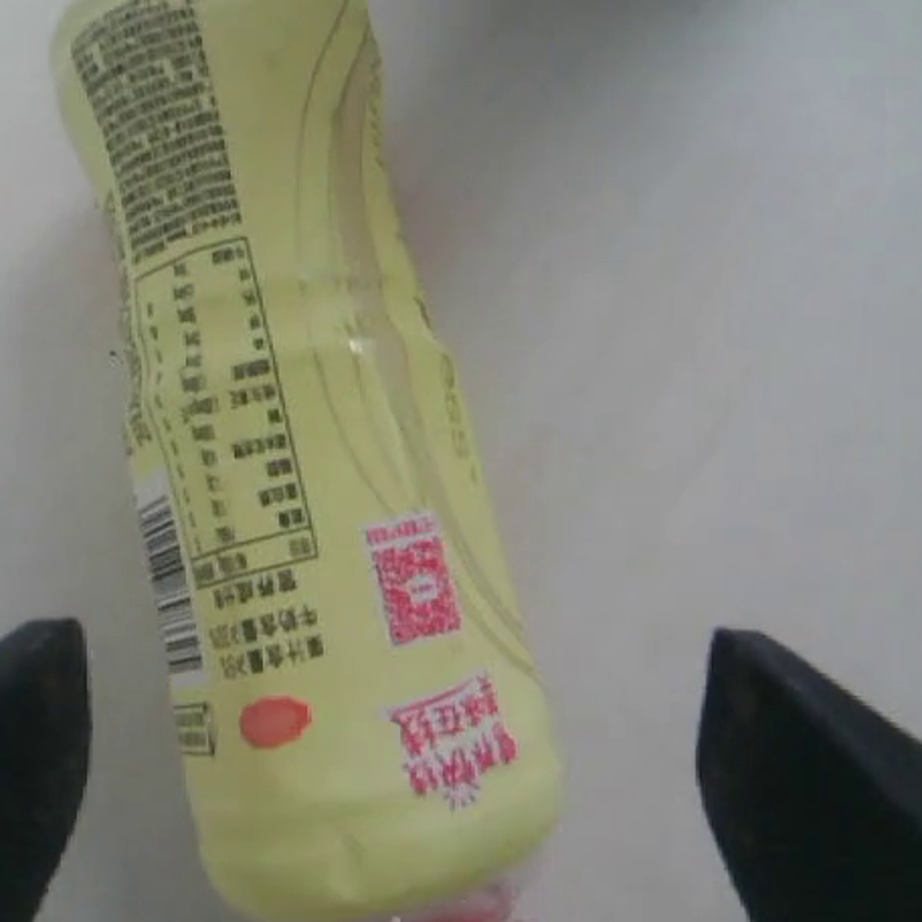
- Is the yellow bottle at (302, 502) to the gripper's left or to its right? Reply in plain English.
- Going by the photo, left.
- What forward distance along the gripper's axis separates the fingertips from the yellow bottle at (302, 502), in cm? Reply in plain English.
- About 3.5cm, forward only.
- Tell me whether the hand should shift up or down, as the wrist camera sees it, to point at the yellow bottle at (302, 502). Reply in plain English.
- The gripper should go up.
